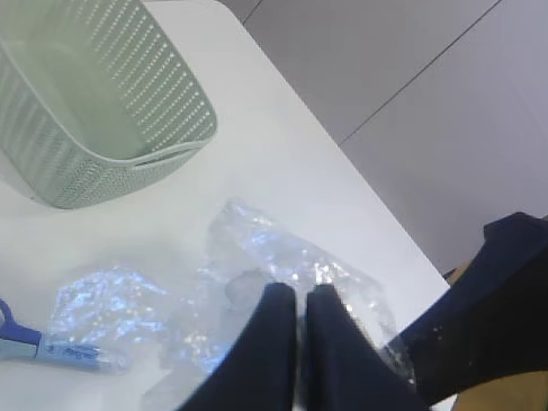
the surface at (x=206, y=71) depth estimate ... 67 cm.
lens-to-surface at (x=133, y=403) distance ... 41 cm.
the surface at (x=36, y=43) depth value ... 52 cm.
